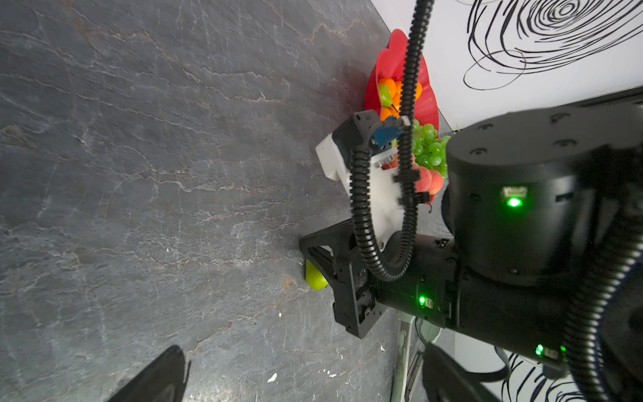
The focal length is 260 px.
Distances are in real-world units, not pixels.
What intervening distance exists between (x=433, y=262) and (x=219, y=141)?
0.185m

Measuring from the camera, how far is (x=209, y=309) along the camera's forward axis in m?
0.195

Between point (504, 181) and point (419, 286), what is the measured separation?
88 millimetres

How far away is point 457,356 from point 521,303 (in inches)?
28.13

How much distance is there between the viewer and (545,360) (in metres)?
0.136

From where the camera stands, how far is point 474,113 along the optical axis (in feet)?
2.517

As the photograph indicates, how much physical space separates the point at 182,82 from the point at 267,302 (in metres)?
0.190

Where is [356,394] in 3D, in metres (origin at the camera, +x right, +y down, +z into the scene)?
(0.045, 0.242, 0.337)

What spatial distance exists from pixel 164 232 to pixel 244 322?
0.101 metres

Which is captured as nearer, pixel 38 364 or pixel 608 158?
pixel 608 158

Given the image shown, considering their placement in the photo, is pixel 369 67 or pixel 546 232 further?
pixel 369 67

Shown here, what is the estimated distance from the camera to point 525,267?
0.122m

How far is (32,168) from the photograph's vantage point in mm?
128

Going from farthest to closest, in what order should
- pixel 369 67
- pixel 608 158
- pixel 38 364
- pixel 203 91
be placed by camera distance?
1. pixel 369 67
2. pixel 203 91
3. pixel 38 364
4. pixel 608 158

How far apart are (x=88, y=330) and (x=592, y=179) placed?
252 millimetres

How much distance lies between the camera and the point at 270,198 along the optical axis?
0.824ft

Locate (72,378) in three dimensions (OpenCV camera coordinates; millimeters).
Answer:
(-141, 94, 133)

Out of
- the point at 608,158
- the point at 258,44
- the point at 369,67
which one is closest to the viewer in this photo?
the point at 608,158

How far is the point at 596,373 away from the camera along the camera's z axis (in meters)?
0.116

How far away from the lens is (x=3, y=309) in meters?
0.116

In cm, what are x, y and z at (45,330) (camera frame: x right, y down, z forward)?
(-14.9, 6.5, 12.6)

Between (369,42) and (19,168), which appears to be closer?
(19,168)

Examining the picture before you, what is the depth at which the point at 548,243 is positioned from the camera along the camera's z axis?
0.114 metres
